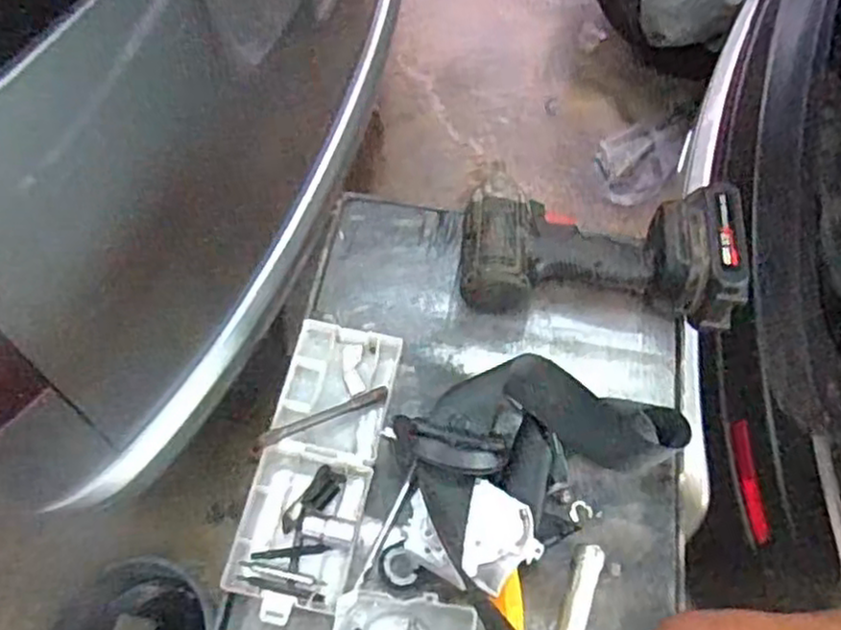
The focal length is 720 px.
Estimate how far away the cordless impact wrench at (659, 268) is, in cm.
61.6
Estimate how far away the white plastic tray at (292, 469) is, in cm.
55.9
